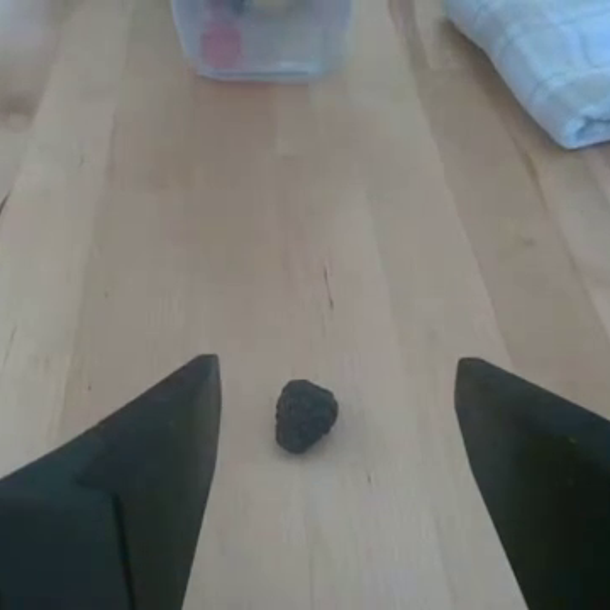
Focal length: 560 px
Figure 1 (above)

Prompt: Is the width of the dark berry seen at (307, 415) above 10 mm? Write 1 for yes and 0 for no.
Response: 1

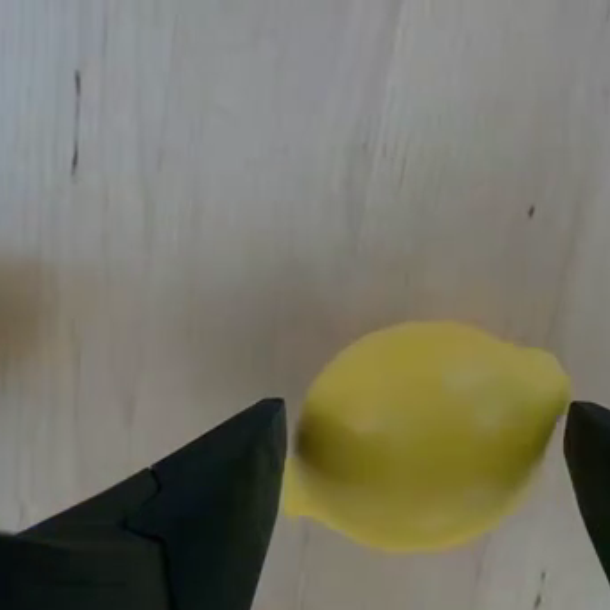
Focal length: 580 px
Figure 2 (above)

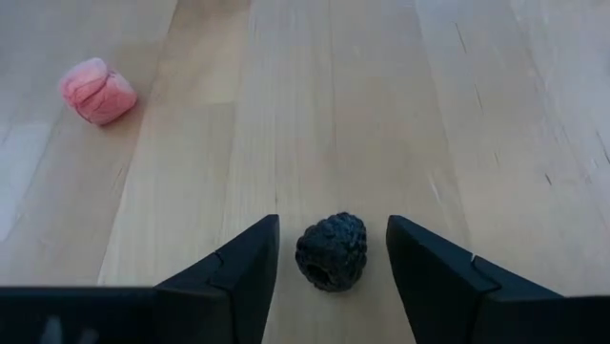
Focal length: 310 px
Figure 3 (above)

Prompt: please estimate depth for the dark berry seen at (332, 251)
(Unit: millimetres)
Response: around 98 mm

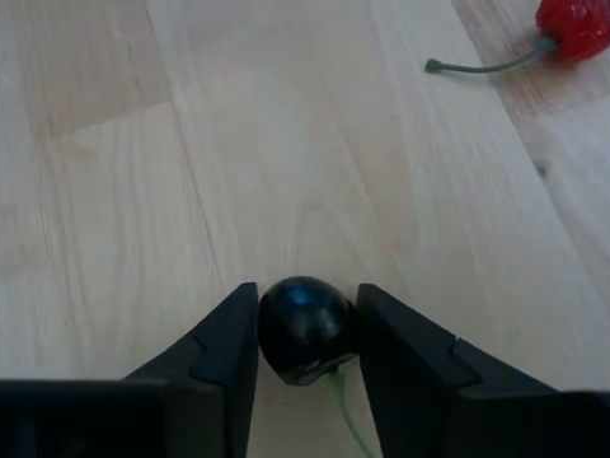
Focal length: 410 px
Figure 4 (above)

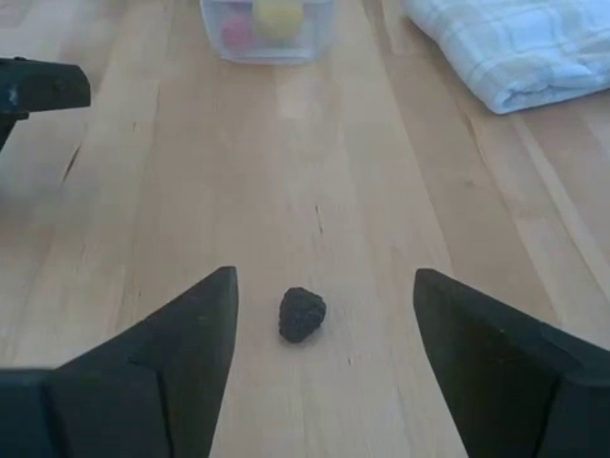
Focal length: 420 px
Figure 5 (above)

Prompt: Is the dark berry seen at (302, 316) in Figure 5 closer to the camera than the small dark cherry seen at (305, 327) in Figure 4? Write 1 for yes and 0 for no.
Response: 0

